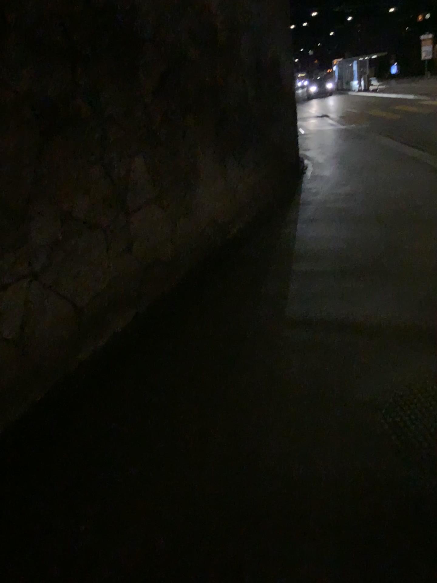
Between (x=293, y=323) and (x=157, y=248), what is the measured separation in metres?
1.24

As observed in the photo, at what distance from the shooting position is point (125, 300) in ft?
11.1

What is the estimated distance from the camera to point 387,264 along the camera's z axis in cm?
393

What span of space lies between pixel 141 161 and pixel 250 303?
129 centimetres

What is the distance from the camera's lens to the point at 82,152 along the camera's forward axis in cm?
289

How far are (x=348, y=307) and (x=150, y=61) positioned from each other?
89.3 inches

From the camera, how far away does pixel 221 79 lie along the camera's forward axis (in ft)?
15.3

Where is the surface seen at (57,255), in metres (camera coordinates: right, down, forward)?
(-0.91, -0.17, 2.73)

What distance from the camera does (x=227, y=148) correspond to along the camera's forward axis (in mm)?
4926

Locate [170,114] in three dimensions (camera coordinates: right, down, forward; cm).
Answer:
(-38, -138, 390)

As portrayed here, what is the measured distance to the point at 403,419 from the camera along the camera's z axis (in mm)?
2168

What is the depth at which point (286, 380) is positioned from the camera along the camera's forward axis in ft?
8.39

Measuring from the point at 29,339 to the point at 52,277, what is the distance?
364mm

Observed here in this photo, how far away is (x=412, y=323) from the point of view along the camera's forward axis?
2980 mm

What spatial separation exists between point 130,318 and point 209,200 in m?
1.67

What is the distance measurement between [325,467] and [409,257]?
2.55m

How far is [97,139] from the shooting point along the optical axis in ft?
9.92

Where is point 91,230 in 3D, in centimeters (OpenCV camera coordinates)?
(-79, -34, 301)
